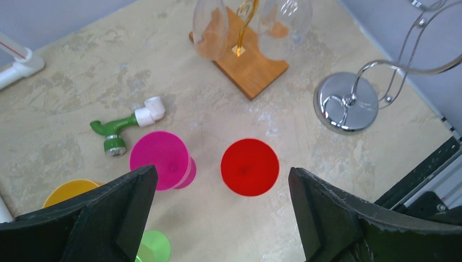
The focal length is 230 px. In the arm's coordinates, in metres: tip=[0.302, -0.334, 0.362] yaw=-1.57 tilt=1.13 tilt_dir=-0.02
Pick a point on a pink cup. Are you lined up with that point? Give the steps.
Pink cup: pixel (159, 150)
Where the gripper would land if it went straight down: (221, 192)
Gap right in the image ≈ -0.096 m
Gap up in the image ≈ 0.056 m
Image right, in the arm's axes = (cos(yaw), sin(yaw)) = (cos(-1.57), sin(-1.57)) = (0.001, -1.000)
Image up, in the arm's axes = (-sin(yaw), cos(yaw)) = (1.000, 0.001)
Move = gap right · image right + gap up · image up = -0.096 · (0.001, -1.000) + 0.056 · (1.000, 0.001) = (0.056, 0.096) m
Target = tip + move = (0.302, -0.334) + (0.056, 0.096) = (0.358, -0.238) m
Distance to move = √(0.056² + 0.096²) = 0.111 m
Lined up (within 0.02 m)? 0.111 ≥ 0.02, so no
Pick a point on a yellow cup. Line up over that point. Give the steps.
Yellow cup: pixel (74, 188)
Where the gripper would land if it went straight down: (221, 192)
Gap right in the image ≈ -0.202 m
Gap up in the image ≈ -0.003 m
Image right, in the arm's axes = (cos(yaw), sin(yaw)) = (cos(-1.57), sin(-1.57)) = (0.001, -1.000)
Image up, in the arm's axes = (-sin(yaw), cos(yaw)) = (1.000, 0.001)
Move = gap right · image right + gap up · image up = -0.202 · (0.001, -1.000) + (-0.003) · (1.000, 0.001) = (-0.003, 0.202) m
Target = tip + move = (0.302, -0.334) + (-0.003, 0.202) = (0.299, -0.132) m
Distance to move = √((-0.003)² + 0.202²) = 0.202 m
Lined up before the move (within 0.02 m)? 0.202 ≥ 0.02, so no
